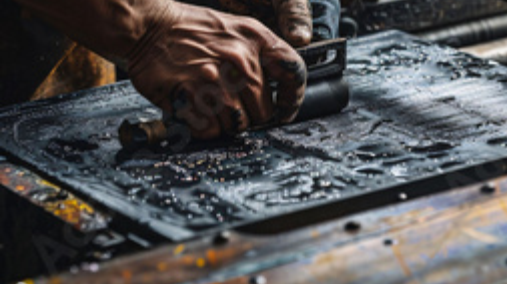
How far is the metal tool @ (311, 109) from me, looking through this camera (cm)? 211
